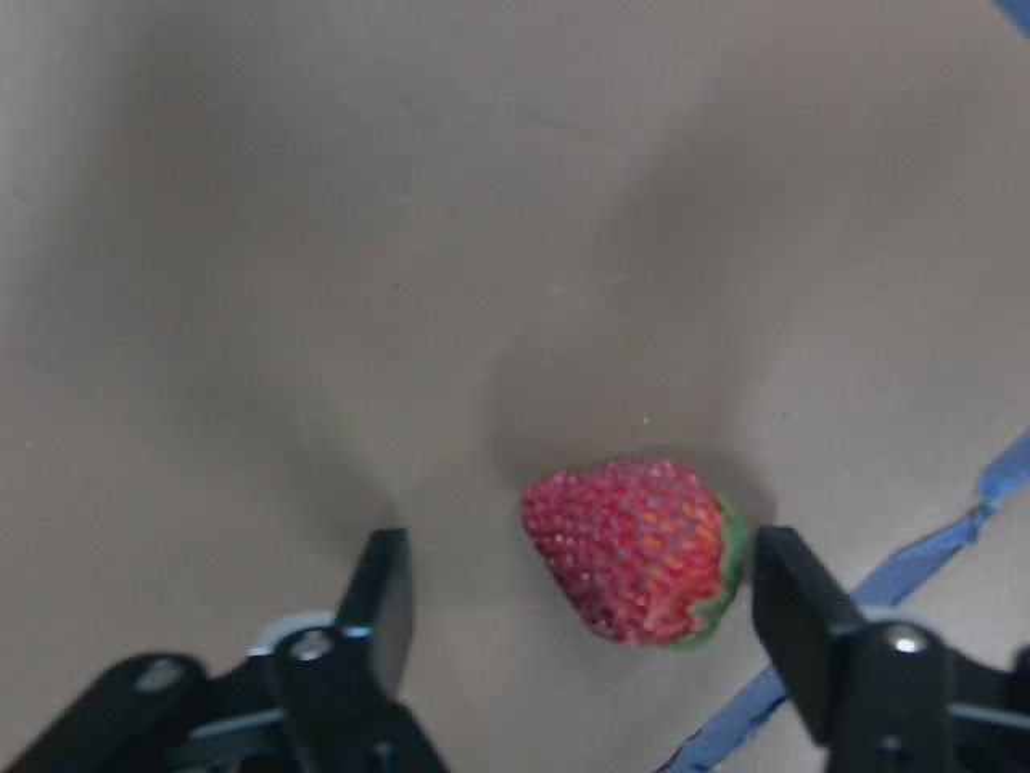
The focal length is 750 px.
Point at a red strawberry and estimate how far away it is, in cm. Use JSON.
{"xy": [634, 538], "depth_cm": 12.2}
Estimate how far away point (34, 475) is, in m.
0.145
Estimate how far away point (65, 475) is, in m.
0.145
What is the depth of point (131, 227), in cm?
12.9
